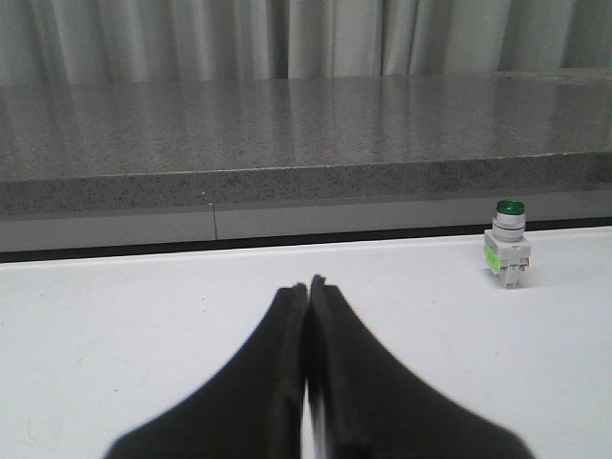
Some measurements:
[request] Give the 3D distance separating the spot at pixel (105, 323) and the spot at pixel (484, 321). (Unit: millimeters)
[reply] 330
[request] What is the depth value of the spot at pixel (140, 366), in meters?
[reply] 0.367
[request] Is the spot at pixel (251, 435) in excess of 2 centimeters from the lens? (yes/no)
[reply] yes
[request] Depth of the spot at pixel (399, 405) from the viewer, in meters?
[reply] 0.067
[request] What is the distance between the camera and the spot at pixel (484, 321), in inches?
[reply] 16.0
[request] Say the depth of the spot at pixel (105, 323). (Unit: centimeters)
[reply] 41.6
